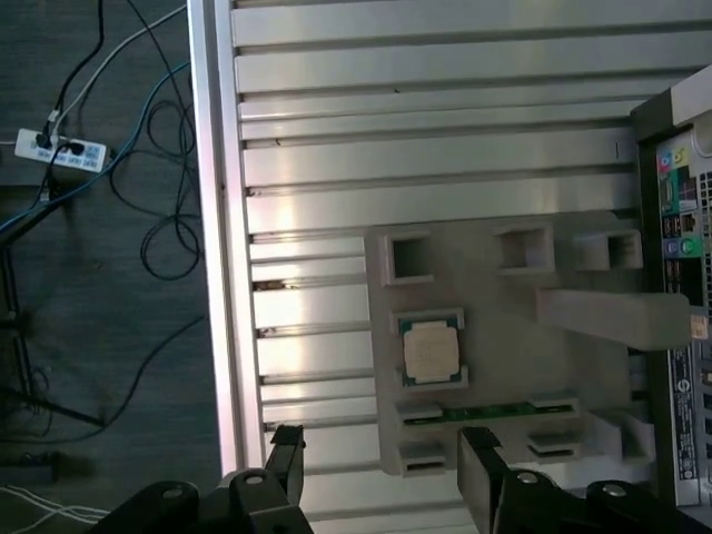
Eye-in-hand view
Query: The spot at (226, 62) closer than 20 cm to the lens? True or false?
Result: false
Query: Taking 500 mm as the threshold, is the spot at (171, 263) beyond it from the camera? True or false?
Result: true
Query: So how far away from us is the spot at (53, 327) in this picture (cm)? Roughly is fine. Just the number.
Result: 118
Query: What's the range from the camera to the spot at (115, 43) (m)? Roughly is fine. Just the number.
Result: 1.18
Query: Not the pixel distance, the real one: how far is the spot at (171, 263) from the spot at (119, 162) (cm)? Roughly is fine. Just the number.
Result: 30
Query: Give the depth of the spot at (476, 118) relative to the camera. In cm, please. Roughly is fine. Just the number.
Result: 37
